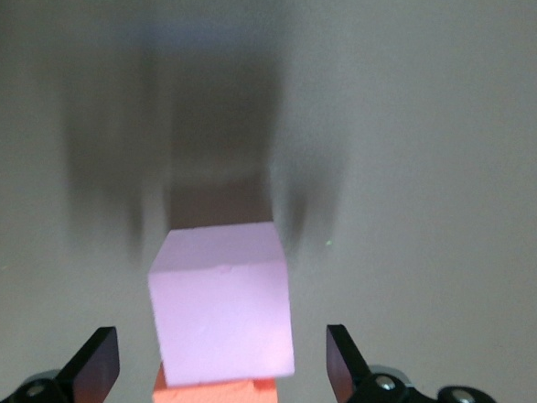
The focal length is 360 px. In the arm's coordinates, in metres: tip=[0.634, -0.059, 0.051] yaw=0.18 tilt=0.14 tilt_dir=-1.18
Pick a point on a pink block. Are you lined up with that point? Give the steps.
Pink block: at (221, 315)
Spot straight below the gripper: (223, 331)
Gap right in the picture ≈ -0.001 m
Gap up in the picture ≈ 0.010 m
Picture right, in the arm's axes = (cos(yaw), sin(yaw)) = (cos(0.18), sin(0.18)) = (0.984, 0.179)
Picture up, in the arm's axes = (-sin(yaw), cos(yaw)) = (-0.179, 0.984)
Move = gap right × picture right + gap up × picture up = -0.001 × (0.984, 0.179) + 0.010 × (-0.179, 0.984) = (-0.003, 0.010) m
Target = tip + move = (0.634, -0.059) + (-0.003, 0.010) = (0.631, -0.049) m
Distance to move = √((-0.003)² + 0.010²) = 0.010 m
Lined up (within 0.02 m)? 0.010 < 0.02, so yes
